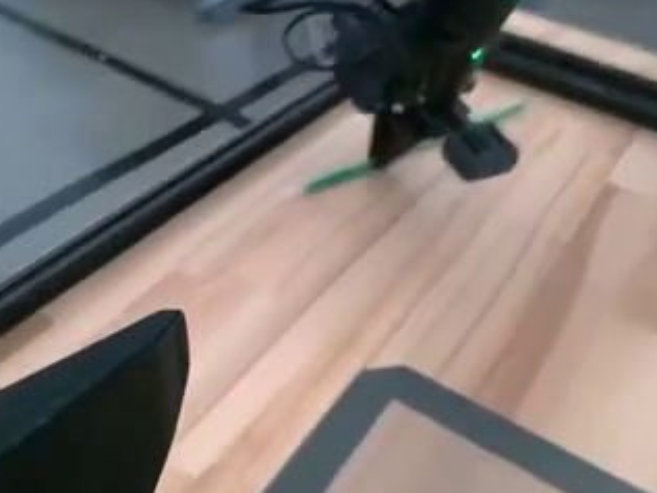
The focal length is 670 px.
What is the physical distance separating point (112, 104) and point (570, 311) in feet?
6.820

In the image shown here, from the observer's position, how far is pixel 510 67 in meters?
0.704

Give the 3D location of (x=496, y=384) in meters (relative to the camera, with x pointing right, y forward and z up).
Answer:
(0.102, 0.402, -0.083)

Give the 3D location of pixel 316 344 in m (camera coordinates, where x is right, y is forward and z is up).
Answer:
(-0.007, 0.419, -0.061)

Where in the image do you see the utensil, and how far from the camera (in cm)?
[365,172], 55.8 cm

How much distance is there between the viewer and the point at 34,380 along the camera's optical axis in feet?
0.266

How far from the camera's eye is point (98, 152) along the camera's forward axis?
205.0 cm

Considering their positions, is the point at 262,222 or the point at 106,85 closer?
the point at 262,222

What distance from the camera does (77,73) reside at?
2404mm

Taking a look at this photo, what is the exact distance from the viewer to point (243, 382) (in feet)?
1.301

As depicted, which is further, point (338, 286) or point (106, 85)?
point (106, 85)

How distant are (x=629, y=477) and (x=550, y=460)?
0.043 metres

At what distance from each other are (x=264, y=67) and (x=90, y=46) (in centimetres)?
65.5

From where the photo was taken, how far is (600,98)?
66.2cm

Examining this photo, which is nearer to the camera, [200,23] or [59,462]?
[59,462]

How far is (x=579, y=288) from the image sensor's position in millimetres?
465

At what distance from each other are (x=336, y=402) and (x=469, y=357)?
0.090m

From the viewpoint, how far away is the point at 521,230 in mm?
511
